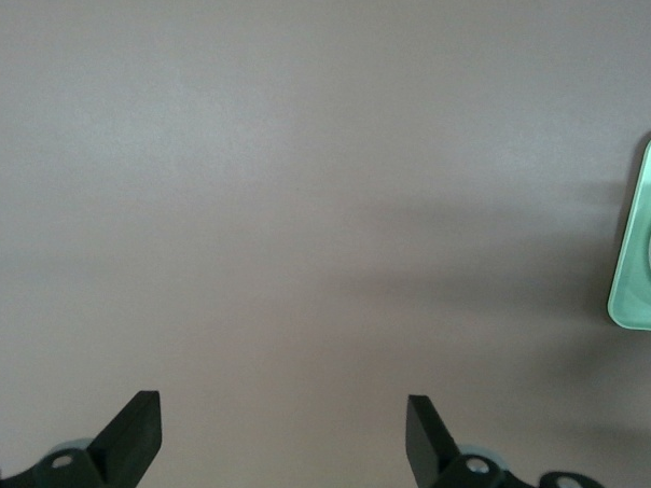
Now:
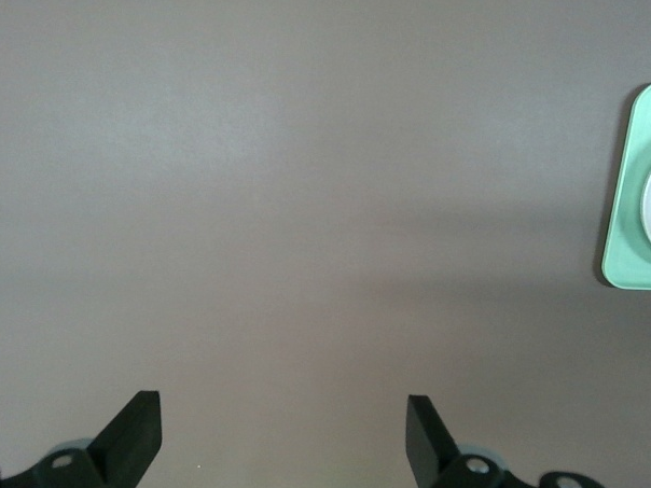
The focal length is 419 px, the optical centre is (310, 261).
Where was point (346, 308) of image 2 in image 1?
[352, 339]
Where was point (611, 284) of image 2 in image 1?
[615, 322]
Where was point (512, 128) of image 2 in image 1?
[527, 165]
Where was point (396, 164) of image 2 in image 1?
[409, 196]
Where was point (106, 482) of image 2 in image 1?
on the gripper
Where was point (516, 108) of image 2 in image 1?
[532, 145]
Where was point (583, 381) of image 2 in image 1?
[584, 418]
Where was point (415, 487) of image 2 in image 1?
on the gripper
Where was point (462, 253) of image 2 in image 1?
[471, 288]
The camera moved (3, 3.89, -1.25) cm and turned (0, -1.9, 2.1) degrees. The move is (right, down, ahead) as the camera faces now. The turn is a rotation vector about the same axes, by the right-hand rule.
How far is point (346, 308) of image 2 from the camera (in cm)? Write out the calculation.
In image 1: (352, 339)
Lens distortion: small
Without the rotation = (352, 339) rotated by (0, 1.9, -2.1) degrees = (369, 337)
Shift in y = 337 - 308 = 29 px
Pixels from centre = 337 - 261 = 76 px
Depth = (focal length × move down - pixels from centre × move ahead) / shift = (419 × 3.89 - 76 × (-1.25)) / 29 = (1629.91 - (-95)) / 29 = 1724.91 / 29 = 59.5 cm
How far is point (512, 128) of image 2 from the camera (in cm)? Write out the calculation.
In image 1: (527, 165)
Lens distortion: small
Without the rotation = (527, 165) rotated by (0, 1.9, -2.1) degrees = (541, 155)
Shift in x = 541 - 512 = 29 px
Pixels from centre = 541 - 310 = 231 px
Depth = (focal length × move right - pixels from centre × move ahead) / shift = (419 × 3 - 231 × (-1.25)) / 29 = (1257 - (-288.75)) / 29 = 1545.75 / 29 = 53.3 cm
